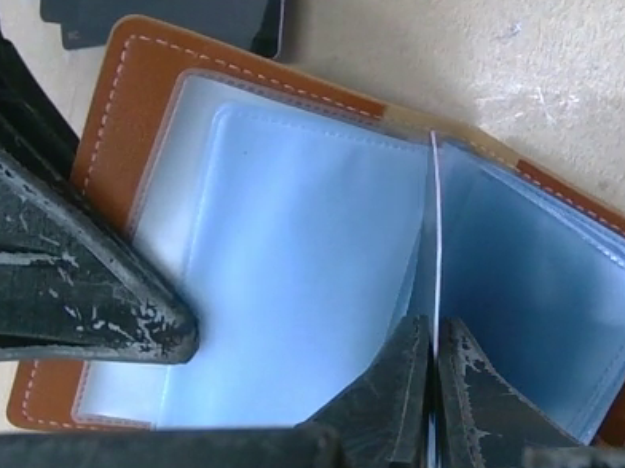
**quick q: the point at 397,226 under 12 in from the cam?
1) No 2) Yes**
2

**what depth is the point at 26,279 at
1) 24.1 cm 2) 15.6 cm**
2

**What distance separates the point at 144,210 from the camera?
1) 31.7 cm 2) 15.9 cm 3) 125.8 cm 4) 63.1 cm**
2

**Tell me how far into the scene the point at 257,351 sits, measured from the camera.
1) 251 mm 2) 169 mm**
2

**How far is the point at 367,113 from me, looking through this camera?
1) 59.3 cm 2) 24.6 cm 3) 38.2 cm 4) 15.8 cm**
4

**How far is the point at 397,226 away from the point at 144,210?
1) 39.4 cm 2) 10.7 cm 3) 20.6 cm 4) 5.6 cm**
4

